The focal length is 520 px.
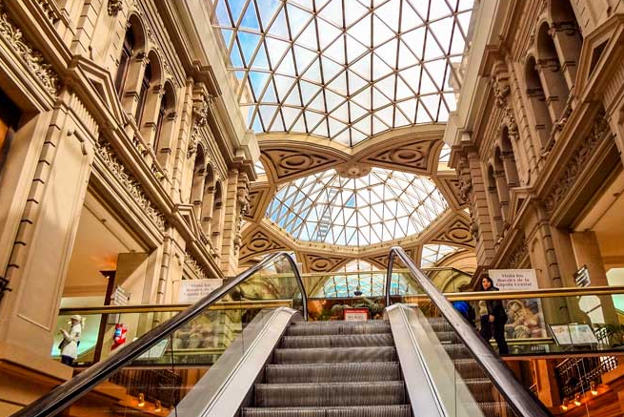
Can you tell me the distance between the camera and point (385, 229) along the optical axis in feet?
155

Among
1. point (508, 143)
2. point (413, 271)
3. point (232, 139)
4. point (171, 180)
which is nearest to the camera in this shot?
point (413, 271)

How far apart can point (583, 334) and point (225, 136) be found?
56.5 ft

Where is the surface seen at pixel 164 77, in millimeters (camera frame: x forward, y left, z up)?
(16462, 4623, 4091)

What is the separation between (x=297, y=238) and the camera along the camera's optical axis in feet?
150

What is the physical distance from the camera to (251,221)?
130 feet

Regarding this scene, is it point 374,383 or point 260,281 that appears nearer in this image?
point 374,383

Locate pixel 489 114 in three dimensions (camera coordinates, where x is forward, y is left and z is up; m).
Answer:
(21.06, -7.20, 3.83)

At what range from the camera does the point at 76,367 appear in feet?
31.3

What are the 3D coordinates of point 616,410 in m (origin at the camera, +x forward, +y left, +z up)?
(10.42, -6.11, -4.05)

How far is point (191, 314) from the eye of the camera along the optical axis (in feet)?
15.3

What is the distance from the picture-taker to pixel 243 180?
2585cm

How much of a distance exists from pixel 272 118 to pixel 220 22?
30.0 feet

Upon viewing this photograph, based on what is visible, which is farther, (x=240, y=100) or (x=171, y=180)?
(x=240, y=100)

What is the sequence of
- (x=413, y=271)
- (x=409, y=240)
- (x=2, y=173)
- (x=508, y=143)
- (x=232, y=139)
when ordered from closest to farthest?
(x=413, y=271)
(x=2, y=173)
(x=508, y=143)
(x=232, y=139)
(x=409, y=240)

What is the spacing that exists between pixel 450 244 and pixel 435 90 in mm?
17514

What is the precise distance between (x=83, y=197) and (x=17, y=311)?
2917 mm

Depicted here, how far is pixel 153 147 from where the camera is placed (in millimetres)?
15996

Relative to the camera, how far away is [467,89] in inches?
882

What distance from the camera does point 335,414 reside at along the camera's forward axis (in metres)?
4.65

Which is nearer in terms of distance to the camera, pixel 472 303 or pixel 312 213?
pixel 472 303

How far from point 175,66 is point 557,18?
1182 centimetres

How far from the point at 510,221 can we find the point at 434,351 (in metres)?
13.9
